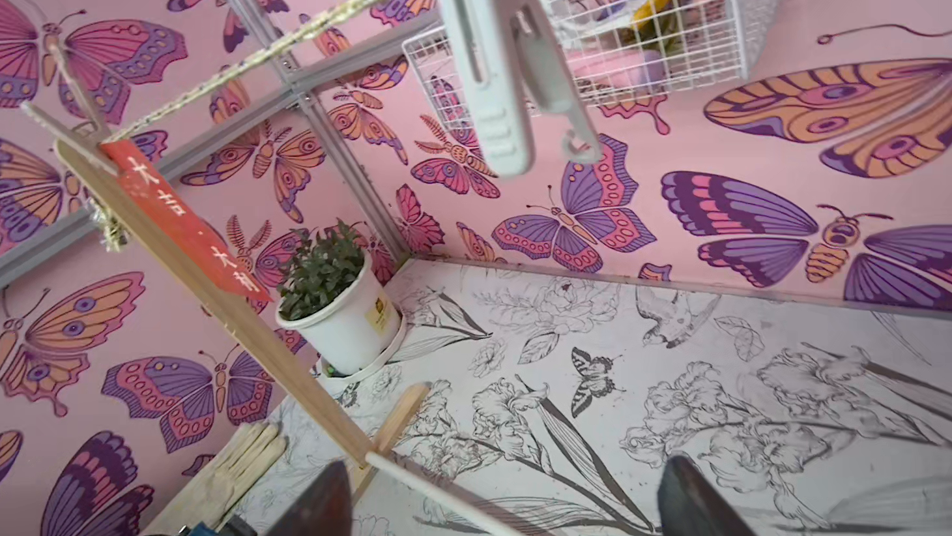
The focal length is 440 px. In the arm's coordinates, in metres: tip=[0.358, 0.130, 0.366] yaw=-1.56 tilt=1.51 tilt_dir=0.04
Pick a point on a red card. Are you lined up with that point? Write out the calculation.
Red card: pixel (144, 184)
Spot straight below the gripper: below the image
Gap right in the image ≈ -0.245 m
Gap up in the image ≈ 0.219 m
Image right, in the arm's axes = (cos(yaw), sin(yaw)) = (cos(-1.56), sin(-1.56)) = (0.011, -1.000)
Image up, in the arm's axes = (-sin(yaw), cos(yaw)) = (1.000, 0.011)
Move = gap right × image right + gap up × image up = -0.245 × (0.011, -1.000) + 0.219 × (1.000, 0.011) = (0.216, 0.247) m
Target = tip + move = (0.358, 0.130) + (0.216, 0.247) = (0.574, 0.377) m
Distance to move = √(0.216² + 0.247²) = 0.328 m
Lined up (within 0.02 m)? 0.328 ≥ 0.02, so no
